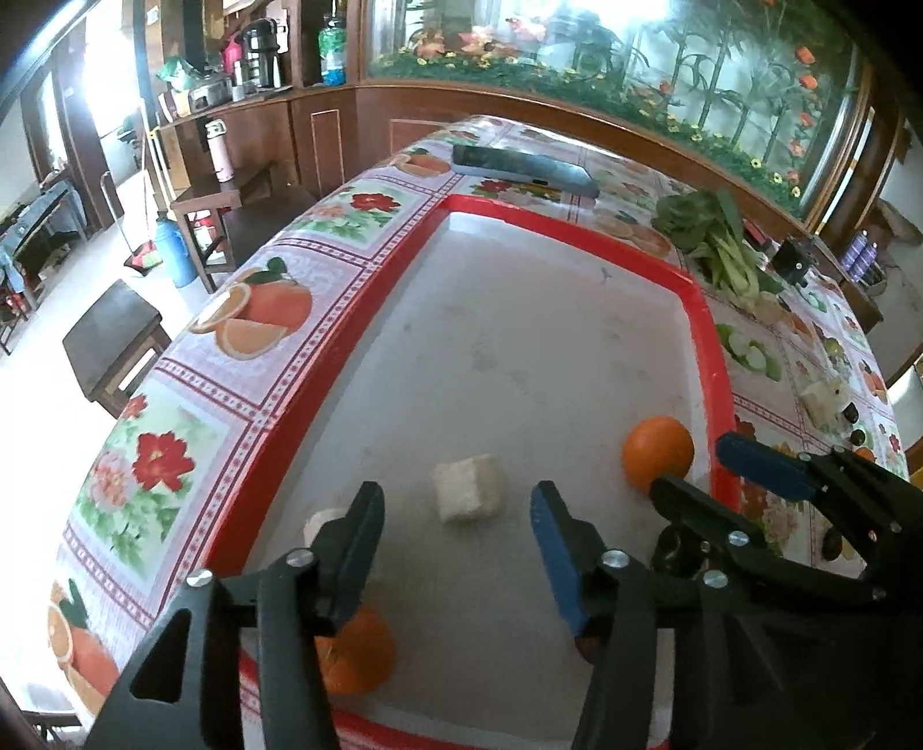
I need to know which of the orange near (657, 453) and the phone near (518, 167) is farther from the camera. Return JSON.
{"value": "phone"}
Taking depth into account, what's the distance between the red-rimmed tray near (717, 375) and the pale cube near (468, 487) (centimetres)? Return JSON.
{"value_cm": 16.3}
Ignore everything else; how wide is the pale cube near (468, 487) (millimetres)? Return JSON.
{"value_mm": 27}
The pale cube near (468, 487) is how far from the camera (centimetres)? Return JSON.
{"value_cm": 12.8}
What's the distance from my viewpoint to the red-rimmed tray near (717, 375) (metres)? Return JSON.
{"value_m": 0.169}
